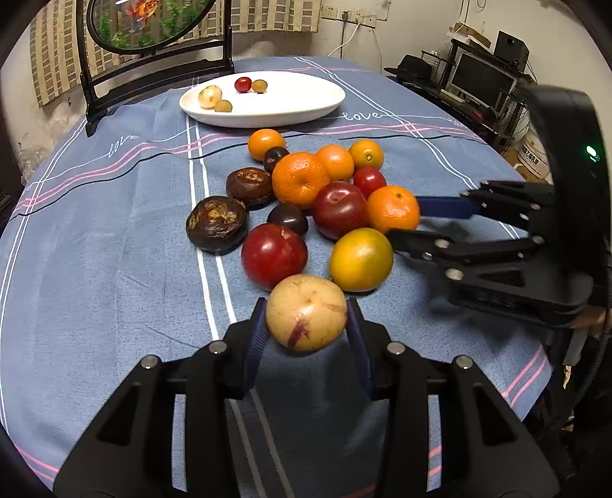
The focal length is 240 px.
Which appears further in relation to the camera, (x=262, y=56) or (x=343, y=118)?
(x=262, y=56)

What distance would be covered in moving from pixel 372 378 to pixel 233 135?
0.276m

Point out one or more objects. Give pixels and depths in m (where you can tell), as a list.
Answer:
- potato (306, 312): 0.099 m
- black-framed round mirror stand (153, 73)
- monitor (482, 82)
- yellow-green citrus (360, 259): 0.128 m
- white oval plate (306, 104)

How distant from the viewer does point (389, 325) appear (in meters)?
0.134

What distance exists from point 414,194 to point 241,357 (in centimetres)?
21.7

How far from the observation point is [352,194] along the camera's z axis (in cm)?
15.4

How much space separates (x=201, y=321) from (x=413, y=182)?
0.235 meters

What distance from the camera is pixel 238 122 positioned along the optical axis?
0.235 m

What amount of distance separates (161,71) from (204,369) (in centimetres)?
58.2

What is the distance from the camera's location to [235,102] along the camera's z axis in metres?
0.316

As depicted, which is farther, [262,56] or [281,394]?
[262,56]

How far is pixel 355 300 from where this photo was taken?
0.373 ft

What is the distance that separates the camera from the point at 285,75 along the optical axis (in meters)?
0.371

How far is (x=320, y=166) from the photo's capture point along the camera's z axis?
0.562ft

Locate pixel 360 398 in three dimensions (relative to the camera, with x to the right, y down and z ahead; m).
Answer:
(0.030, 0.085, 0.106)

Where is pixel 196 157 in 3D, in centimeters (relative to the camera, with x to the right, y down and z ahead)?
(-12.2, -9.6, 23.1)

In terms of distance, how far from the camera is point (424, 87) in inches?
35.04

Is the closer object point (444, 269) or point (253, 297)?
point (444, 269)
